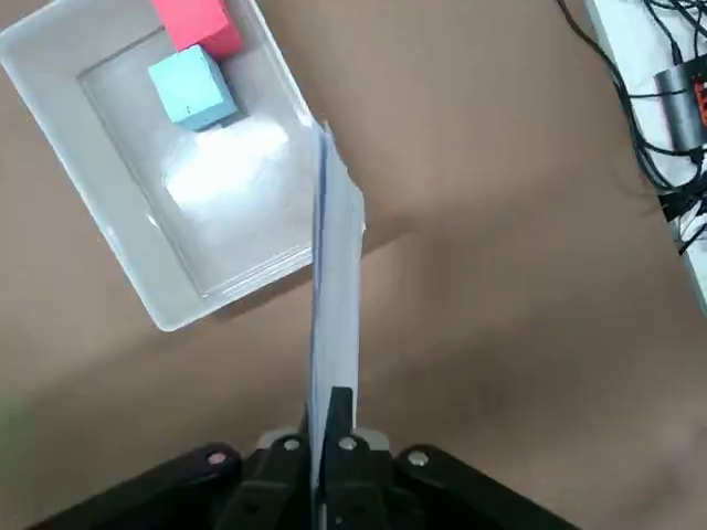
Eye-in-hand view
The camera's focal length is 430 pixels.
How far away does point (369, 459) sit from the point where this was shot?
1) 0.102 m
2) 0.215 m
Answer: 1
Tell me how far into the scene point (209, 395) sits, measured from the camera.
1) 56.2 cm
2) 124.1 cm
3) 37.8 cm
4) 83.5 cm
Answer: 1
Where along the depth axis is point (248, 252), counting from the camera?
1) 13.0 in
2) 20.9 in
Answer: 2
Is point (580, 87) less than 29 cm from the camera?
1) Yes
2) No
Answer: 2
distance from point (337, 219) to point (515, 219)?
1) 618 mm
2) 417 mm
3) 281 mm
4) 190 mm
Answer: 2
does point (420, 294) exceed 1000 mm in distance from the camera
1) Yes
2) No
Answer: 2
